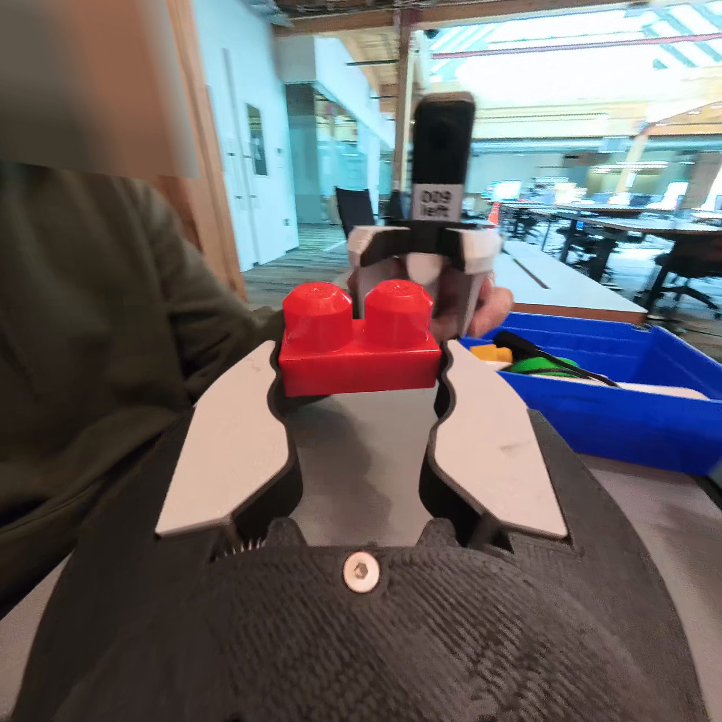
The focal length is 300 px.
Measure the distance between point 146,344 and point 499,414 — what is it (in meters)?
0.387

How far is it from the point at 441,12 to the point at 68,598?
19.166 feet

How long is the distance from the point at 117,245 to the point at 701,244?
3.692 metres

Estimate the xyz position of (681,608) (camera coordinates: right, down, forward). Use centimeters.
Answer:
(24.3, 18.7, 23.0)

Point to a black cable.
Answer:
[574, 367]

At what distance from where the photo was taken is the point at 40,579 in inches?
10.17

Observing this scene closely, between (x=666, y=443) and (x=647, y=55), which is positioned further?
(x=647, y=55)

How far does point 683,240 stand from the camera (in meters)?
2.417

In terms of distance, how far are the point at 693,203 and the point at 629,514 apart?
9.320 ft

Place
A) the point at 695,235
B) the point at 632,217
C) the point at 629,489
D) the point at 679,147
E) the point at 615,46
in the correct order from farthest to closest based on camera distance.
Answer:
the point at 679,147
the point at 615,46
the point at 632,217
the point at 695,235
the point at 629,489

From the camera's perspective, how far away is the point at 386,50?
187.19 inches

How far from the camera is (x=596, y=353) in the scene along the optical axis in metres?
0.485

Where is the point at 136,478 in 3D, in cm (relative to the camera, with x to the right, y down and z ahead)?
(-5.1, 2.7, 6.9)

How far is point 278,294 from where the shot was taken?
3319mm

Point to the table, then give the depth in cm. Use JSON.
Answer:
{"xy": [644, 519], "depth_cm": 29.2}

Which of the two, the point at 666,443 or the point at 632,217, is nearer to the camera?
the point at 666,443

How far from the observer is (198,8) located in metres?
2.989

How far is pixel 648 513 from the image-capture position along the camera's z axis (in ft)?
0.981

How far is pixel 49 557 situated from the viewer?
0.260m
